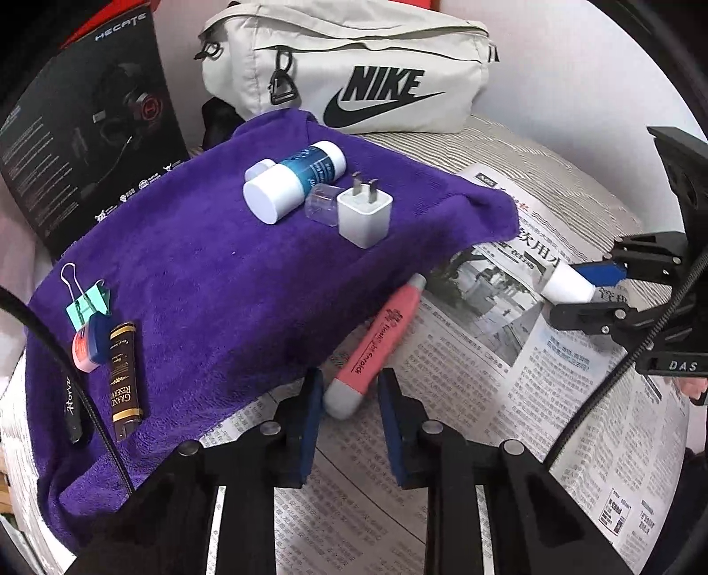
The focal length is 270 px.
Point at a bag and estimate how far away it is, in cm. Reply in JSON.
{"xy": [362, 82], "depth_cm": 20.8}
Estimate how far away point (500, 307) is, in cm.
14.9
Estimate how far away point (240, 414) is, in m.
0.118
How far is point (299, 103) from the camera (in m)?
0.216
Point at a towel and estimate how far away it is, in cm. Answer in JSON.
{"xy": [234, 302], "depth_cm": 14.7}
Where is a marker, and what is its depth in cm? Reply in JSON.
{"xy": [348, 388], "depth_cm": 11.4}
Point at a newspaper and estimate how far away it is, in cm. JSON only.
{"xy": [480, 356], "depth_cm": 13.3}
